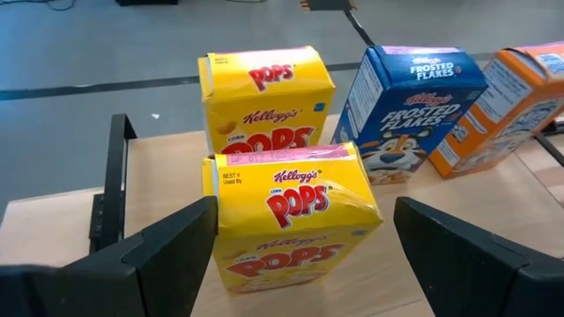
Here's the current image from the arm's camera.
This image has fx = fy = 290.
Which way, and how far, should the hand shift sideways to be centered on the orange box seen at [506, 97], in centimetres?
Right by 15.2 cm.

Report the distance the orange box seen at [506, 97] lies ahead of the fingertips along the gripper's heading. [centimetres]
Approx. 11.4 cm.

